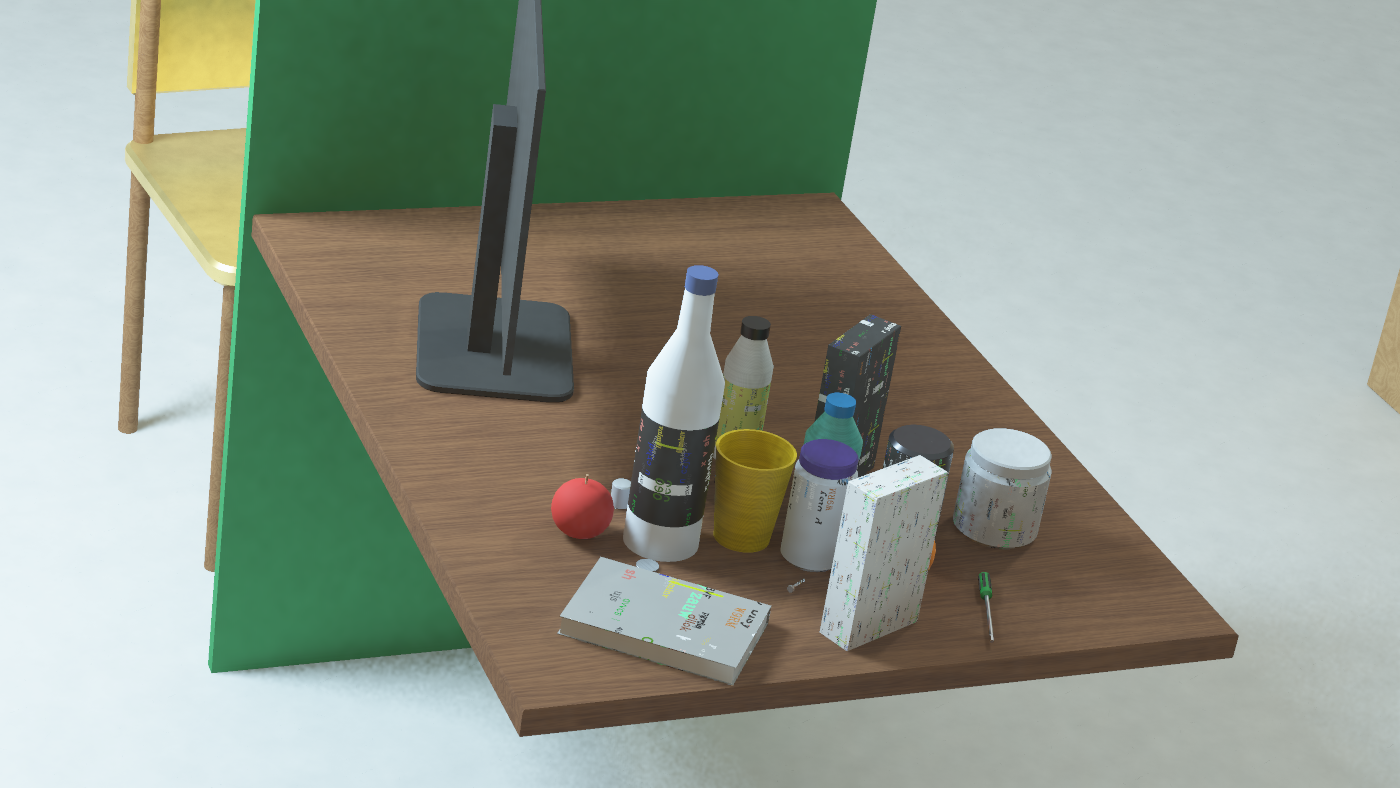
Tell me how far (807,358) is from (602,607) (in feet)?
2.09

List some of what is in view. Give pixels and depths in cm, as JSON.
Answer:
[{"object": "book", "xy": [665, 620], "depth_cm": 275.2}, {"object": "jar", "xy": [1003, 489], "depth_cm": 295.5}]

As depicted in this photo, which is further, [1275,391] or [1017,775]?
[1275,391]

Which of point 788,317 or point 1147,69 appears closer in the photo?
point 788,317

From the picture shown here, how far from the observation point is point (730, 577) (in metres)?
2.87

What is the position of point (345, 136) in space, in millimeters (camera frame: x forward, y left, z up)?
(3424, 415, 301)

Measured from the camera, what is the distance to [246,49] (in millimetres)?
4024

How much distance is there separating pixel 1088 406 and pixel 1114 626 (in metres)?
1.85

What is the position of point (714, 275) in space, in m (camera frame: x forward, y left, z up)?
(2.771, -0.014, 0.112)

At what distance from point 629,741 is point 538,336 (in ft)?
2.33

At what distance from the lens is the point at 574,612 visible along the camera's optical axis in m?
2.74

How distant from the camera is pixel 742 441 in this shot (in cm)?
293.0

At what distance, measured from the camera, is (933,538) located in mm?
2803

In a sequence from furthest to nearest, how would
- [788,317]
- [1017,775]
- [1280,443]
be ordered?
[1280,443] > [1017,775] > [788,317]

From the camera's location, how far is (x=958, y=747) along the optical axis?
3823mm

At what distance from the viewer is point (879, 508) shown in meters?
2.71

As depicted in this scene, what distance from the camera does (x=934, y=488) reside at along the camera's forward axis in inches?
108.85

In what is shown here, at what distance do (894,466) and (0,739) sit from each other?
1.35m
